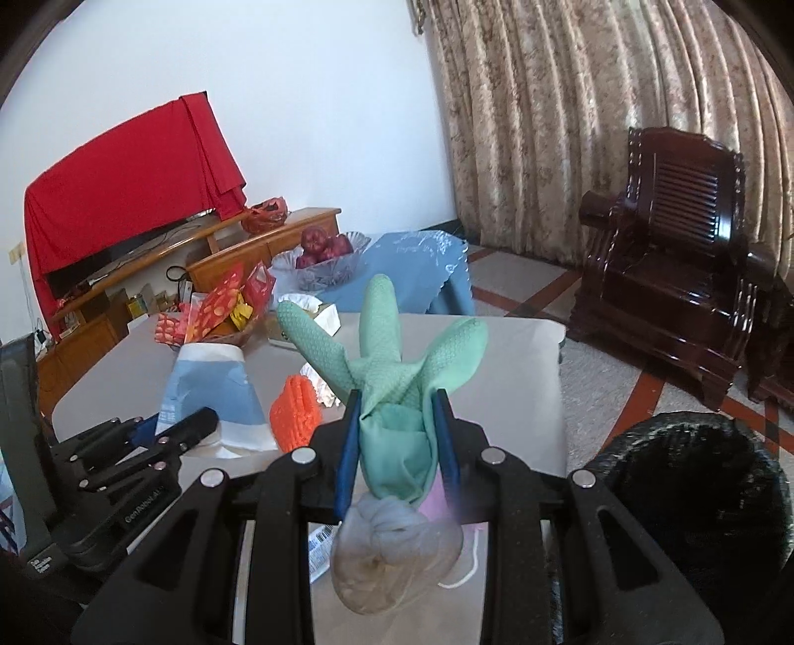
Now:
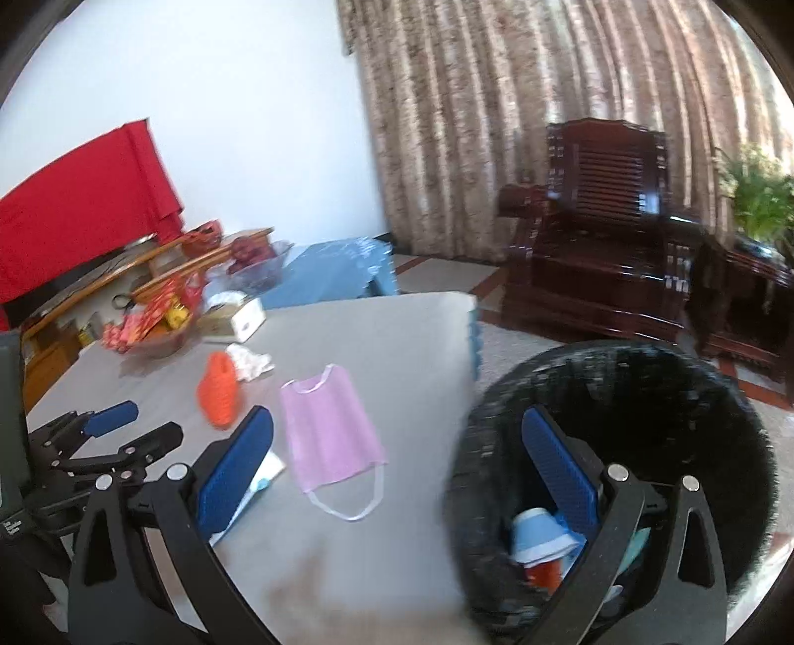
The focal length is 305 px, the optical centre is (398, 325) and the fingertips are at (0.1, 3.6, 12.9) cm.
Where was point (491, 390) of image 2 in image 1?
[591, 462]
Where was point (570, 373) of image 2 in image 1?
[659, 445]
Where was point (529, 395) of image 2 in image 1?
[622, 467]
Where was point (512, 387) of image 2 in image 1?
[612, 463]
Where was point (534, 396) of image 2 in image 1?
[625, 468]
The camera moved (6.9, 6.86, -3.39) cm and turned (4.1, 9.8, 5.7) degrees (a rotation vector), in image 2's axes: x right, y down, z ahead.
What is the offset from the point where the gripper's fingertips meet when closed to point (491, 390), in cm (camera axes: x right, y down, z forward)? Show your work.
In image 1: (591, 462)
Lens distortion: too large to triangulate
Estimated depth ≈ 27.3 cm
Right of the camera ≈ 8.6 cm
Down from the camera ≈ 6.1 cm
Offset = (right, down, depth) - fingertips = (8.6, 6.1, 27.3) - (0.1, 3.6, 12.9) = (8.5, 2.5, 14.4) cm
Between the fingers? no
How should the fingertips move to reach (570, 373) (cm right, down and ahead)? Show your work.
In image 1: (659, 445)
Lens distortion: too large to triangulate
Estimated depth ≈ 29.3 cm
Right of the camera ≈ 18.8 cm
Down from the camera ≈ 5.3 cm
Offset = (right, down, depth) - fingertips = (18.8, 5.3, 29.3) - (0.1, 3.6, 12.9) = (18.7, 1.7, 16.4) cm
Between the fingers? no
